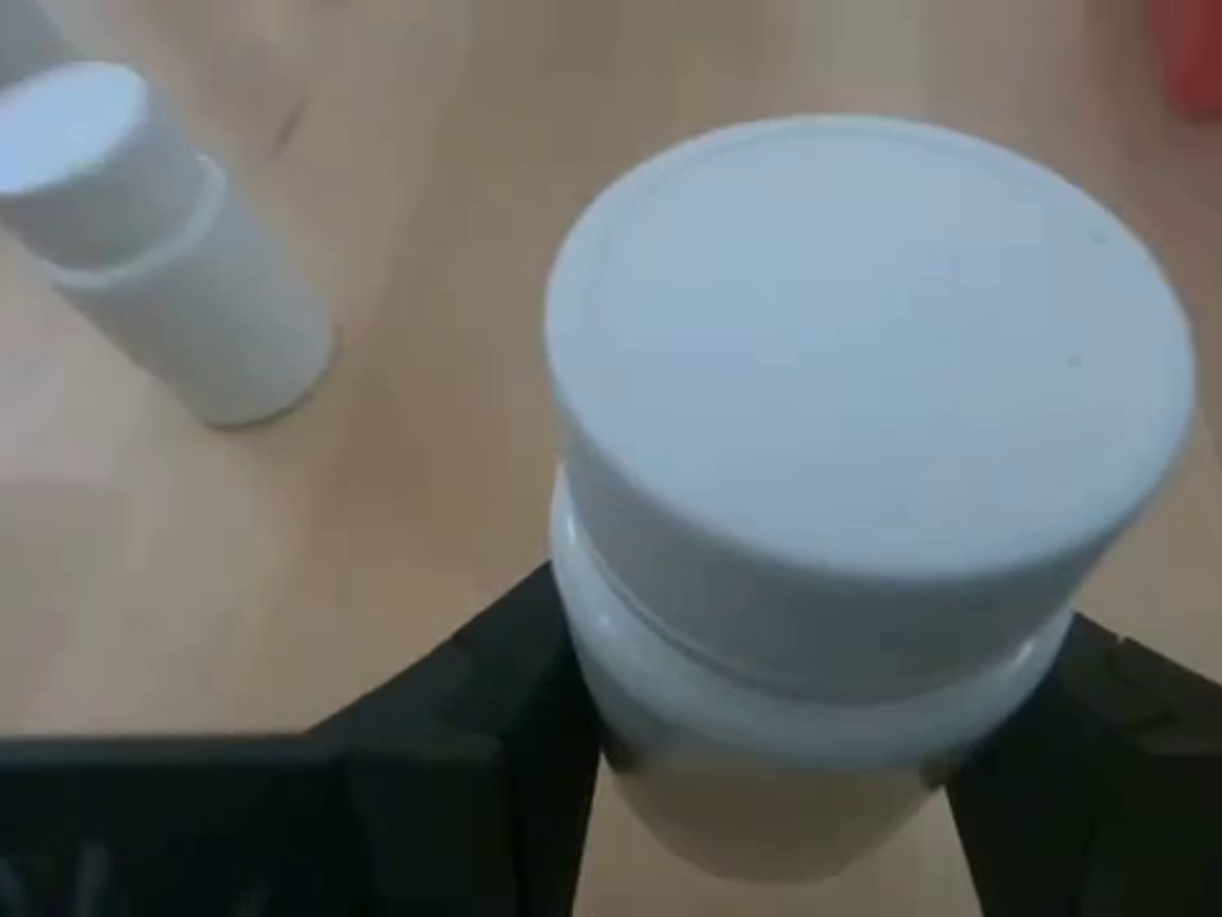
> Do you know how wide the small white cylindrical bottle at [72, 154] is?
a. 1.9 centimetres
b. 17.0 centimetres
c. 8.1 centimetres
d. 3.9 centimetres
d
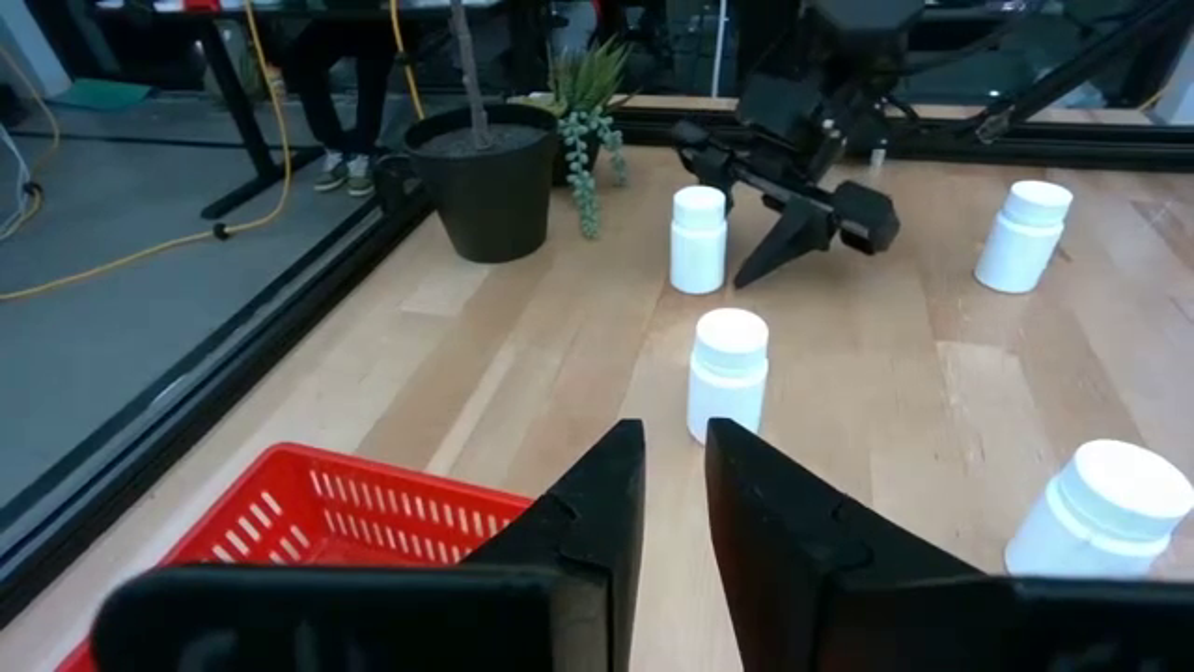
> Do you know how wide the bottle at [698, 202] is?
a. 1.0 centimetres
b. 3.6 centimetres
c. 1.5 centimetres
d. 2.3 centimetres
b
